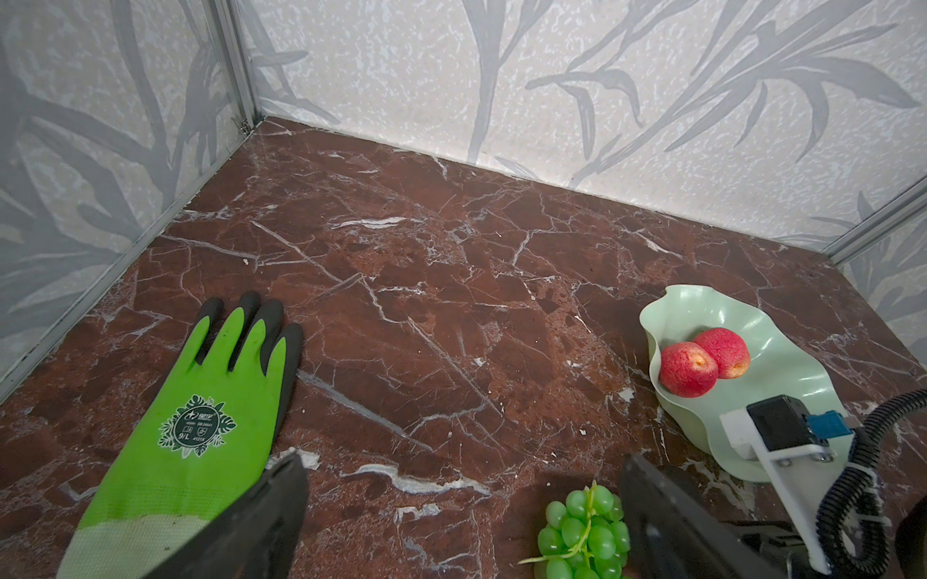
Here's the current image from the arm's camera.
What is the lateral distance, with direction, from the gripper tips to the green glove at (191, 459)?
Probably 19.7 cm left.
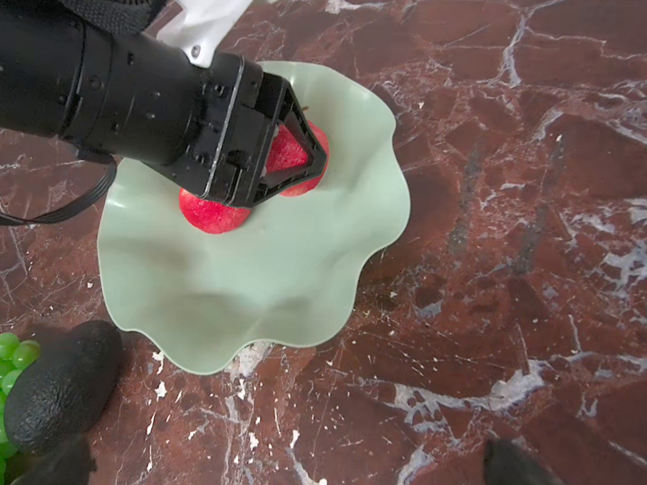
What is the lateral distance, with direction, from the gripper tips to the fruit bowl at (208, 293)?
Probably 5.4 cm left.
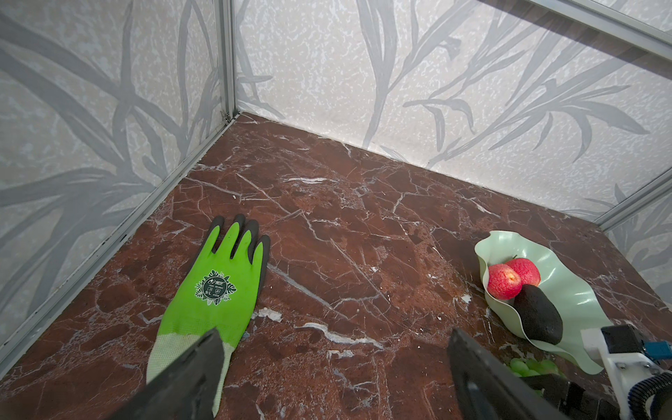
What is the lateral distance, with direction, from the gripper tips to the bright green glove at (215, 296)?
Probably 14.8 cm left.
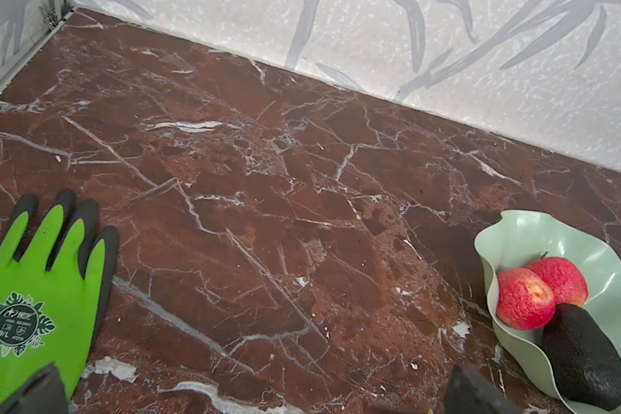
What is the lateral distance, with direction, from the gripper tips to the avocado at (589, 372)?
Probably 30.5 cm right.
